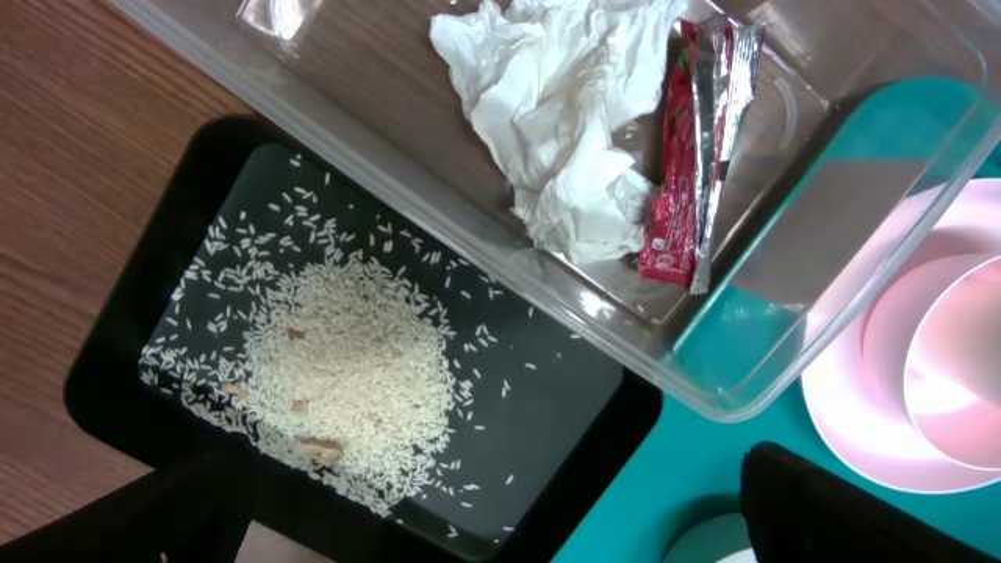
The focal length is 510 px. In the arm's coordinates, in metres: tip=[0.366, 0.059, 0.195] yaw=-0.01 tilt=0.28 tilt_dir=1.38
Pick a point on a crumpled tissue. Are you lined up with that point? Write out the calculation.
Crumpled tissue: pixel (565, 108)
Going straight down, the gripper lands at: (483, 280)
Offset right in the picture ≈ 0.039 m
Offset up in the picture ≈ 0.090 m
Picture right, in the arm's axes = (cos(yaw), sin(yaw)) = (cos(-0.01), sin(-0.01)) = (1.000, -0.010)
Picture up, in the arm's axes = (-sin(yaw), cos(yaw)) = (0.010, 1.000)
Move = offset right × picture right + offset up × picture up = 0.039 × (1.000, -0.010) + 0.090 × (0.010, 1.000) = (0.040, 0.090) m
New position = tip + move = (0.366, 0.059) + (0.040, 0.090) = (0.406, 0.149) m
Distance to move = √(0.040² + 0.090²) = 0.098 m
Lined up (within 0.02 m)? 0.098 ≥ 0.02, so no
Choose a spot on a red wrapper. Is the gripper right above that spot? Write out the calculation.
Red wrapper: pixel (679, 172)
Going straight down, the gripper lands at: (483, 280)
Offset right in the picture ≈ 0.097 m
Offset up in the picture ≈ 0.061 m
Picture right, in the arm's axes = (cos(yaw), sin(yaw)) = (cos(-0.01), sin(-0.01)) = (1.000, -0.010)
Picture up, in the arm's axes = (-sin(yaw), cos(yaw)) = (0.010, 1.000)
Move = offset right × picture right + offset up × picture up = 0.097 × (1.000, -0.010) + 0.061 × (0.010, 1.000) = (0.098, 0.060) m
New position = tip + move = (0.366, 0.059) + (0.098, 0.060) = (0.464, 0.119) m
Distance to move = √(0.098² + 0.060²) = 0.115 m
Lined up (within 0.02 m)? 0.115 ≥ 0.02, so no
